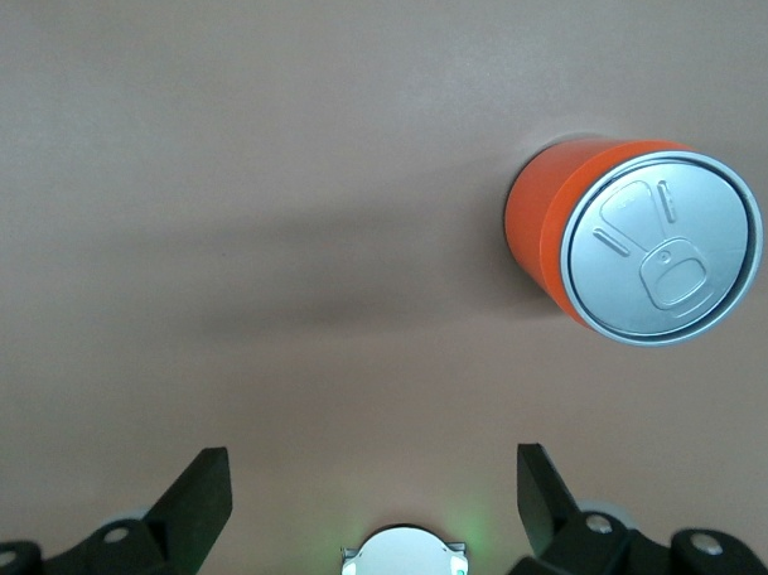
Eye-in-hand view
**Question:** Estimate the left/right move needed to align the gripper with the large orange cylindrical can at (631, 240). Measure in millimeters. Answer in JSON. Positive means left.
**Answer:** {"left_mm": -196}

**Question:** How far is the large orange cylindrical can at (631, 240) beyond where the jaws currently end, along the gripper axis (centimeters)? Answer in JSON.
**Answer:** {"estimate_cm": 23.8}

